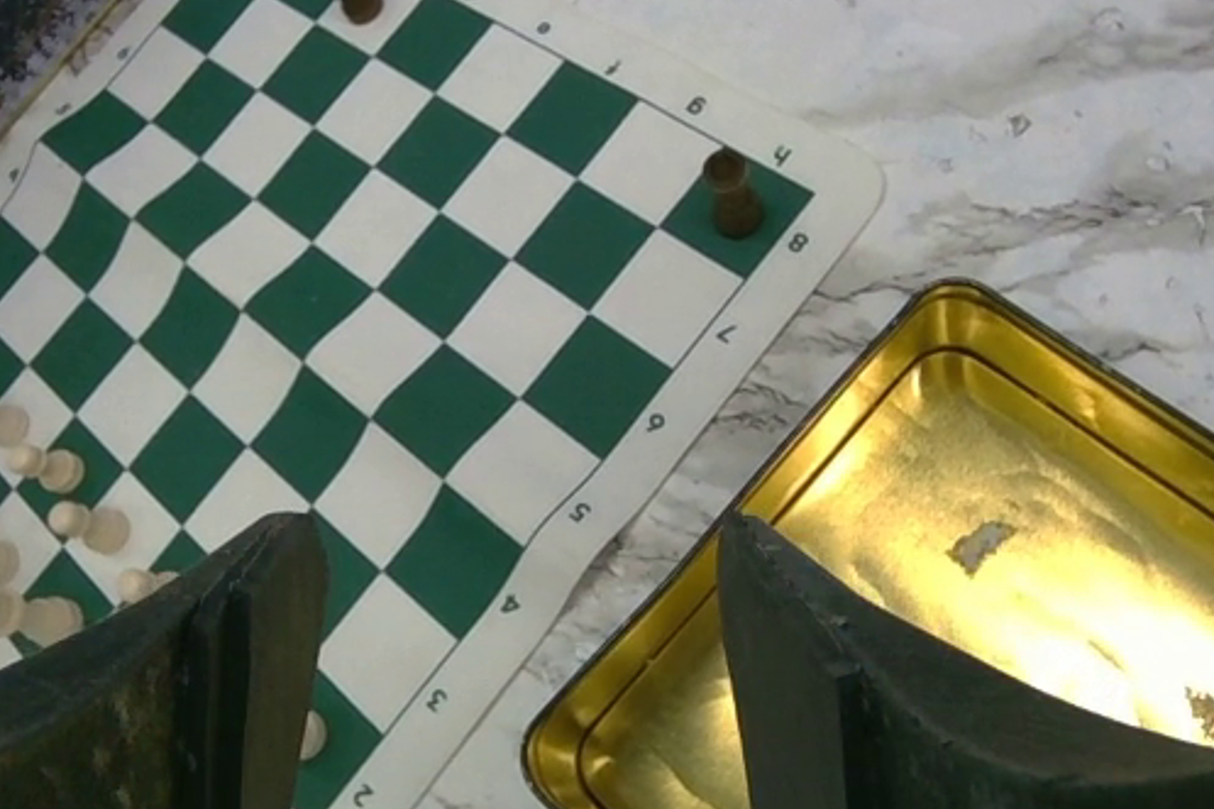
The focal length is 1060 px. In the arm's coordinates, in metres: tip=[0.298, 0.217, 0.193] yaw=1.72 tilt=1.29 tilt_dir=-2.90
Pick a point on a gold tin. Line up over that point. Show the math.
Gold tin: pixel (990, 480)
Going straight down, the gripper lands at: (724, 695)
Offset right in the image ≈ 0.079 m
Offset up in the image ≈ 0.054 m
Image right, in the arm's axes = (cos(yaw), sin(yaw)) = (cos(1.72), sin(1.72)) = (-0.149, 0.989)
Image up, in the arm's axes = (-sin(yaw), cos(yaw)) = (-0.989, -0.149)
Move = offset right × image right + offset up × image up = 0.079 × (-0.149, 0.989) + 0.054 × (-0.989, -0.149) = (-0.065, 0.070) m
Goal = tip + move = (0.298, 0.217) + (-0.065, 0.070) = (0.233, 0.287) m
Distance to move = √((-0.065)² + 0.070²) = 0.096 m
Lined up before the move (within 0.02 m)? 0.096 ≥ 0.02, so no
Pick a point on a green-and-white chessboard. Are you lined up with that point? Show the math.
Green-and-white chessboard: pixel (343, 279)
Going straight down, the gripper lands at: (724, 695)
Offset right in the image ≈ -0.130 m
Offset up in the image ≈ 0.153 m
Image right, in the arm's axes = (cos(yaw), sin(yaw)) = (cos(1.72), sin(1.72)) = (-0.149, 0.989)
Image up, in the arm's axes = (-sin(yaw), cos(yaw)) = (-0.989, -0.149)
Move = offset right × image right + offset up × image up = -0.130 × (-0.149, 0.989) + 0.153 × (-0.989, -0.149) = (-0.132, -0.151) m
Goal = tip + move = (0.298, 0.217) + (-0.132, -0.151) = (0.166, 0.066) m
Distance to move = √((-0.132)² + (-0.151)²) = 0.201 m
Lined up (within 0.02 m)? 0.201 ≥ 0.02, so no
